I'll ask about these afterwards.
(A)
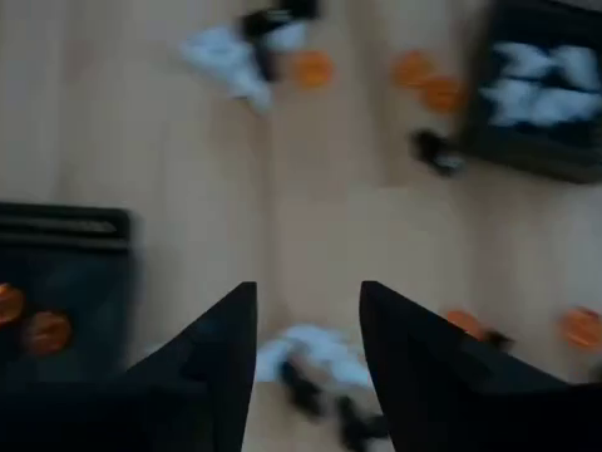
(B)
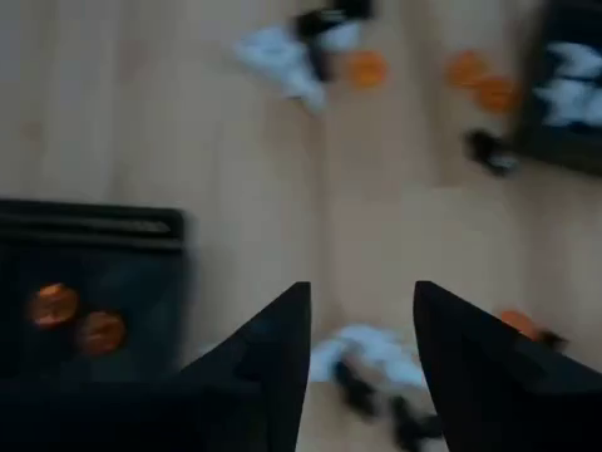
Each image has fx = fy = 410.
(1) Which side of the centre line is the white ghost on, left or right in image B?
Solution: right
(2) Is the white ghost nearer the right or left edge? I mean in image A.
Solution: right
